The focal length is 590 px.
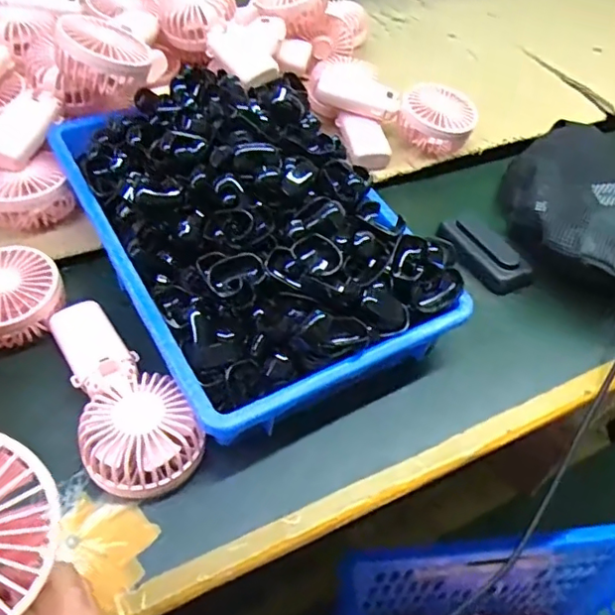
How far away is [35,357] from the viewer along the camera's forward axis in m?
0.50

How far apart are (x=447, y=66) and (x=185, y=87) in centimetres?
41.1

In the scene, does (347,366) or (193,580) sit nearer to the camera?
(193,580)

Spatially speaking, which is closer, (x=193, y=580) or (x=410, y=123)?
(x=193, y=580)

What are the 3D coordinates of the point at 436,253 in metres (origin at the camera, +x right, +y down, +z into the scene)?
(0.114, -0.048, 0.516)

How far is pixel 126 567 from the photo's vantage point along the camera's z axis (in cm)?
39.5

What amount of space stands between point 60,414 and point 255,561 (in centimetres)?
23.8

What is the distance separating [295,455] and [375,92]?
429 mm

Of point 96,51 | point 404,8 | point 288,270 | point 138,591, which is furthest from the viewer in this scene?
point 404,8

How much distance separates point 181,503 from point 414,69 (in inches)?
25.49

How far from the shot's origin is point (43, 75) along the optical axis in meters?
0.59

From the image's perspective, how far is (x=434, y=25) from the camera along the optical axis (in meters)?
0.91

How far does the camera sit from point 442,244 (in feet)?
1.69

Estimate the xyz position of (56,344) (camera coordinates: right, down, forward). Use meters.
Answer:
(-0.213, 0.031, 0.497)

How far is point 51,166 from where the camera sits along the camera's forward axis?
0.60 metres

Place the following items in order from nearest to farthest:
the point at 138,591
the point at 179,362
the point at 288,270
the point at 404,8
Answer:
the point at 138,591
the point at 179,362
the point at 288,270
the point at 404,8

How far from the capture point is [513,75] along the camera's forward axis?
2.639 ft

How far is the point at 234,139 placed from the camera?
51.9 centimetres

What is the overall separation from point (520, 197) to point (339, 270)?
284 millimetres

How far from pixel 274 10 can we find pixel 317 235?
1.196ft

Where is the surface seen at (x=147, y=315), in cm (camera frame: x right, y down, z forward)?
(-12.0, 0.6, 44.1)

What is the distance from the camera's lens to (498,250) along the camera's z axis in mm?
589

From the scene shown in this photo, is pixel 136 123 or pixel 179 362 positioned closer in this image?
pixel 179 362
